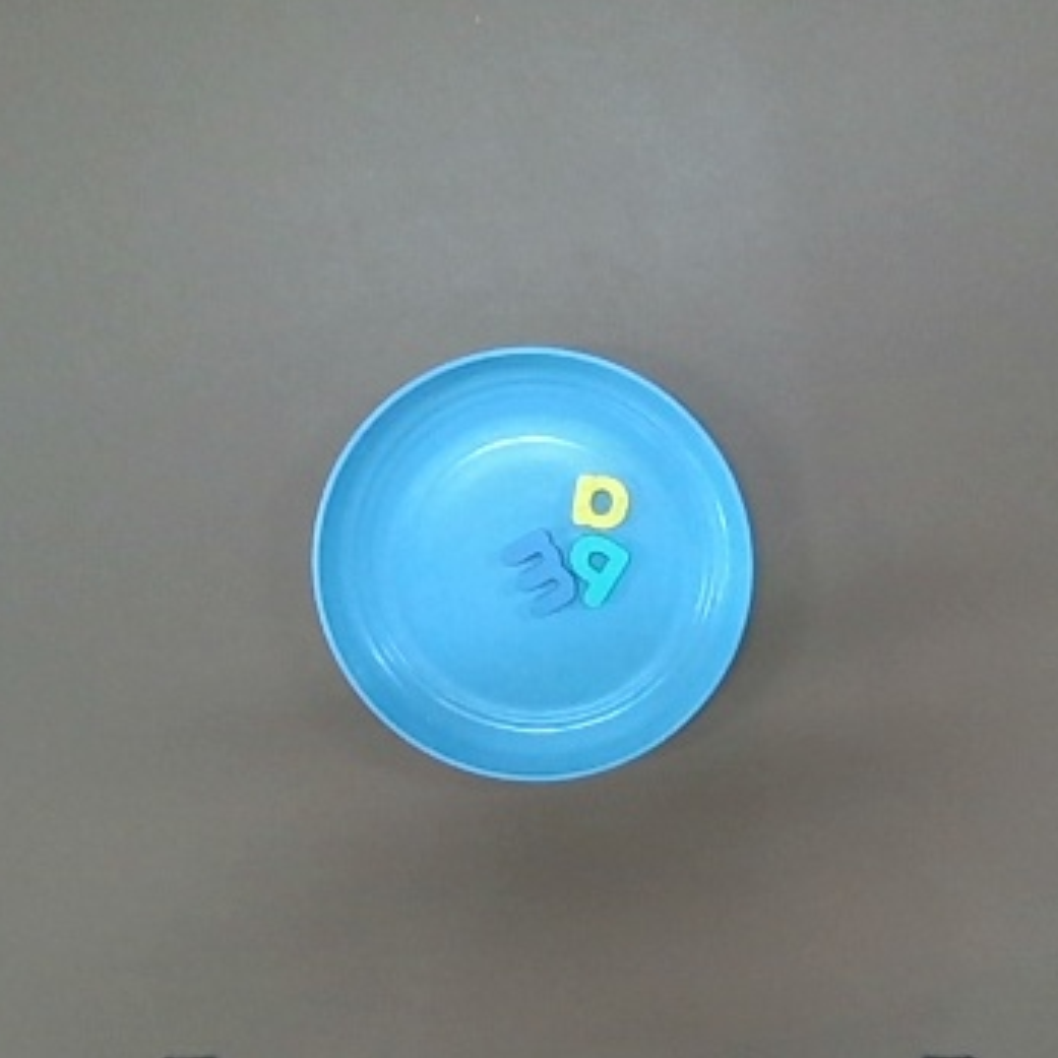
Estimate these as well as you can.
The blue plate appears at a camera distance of 54.6 centimetres.
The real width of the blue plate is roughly 19.5 centimetres.
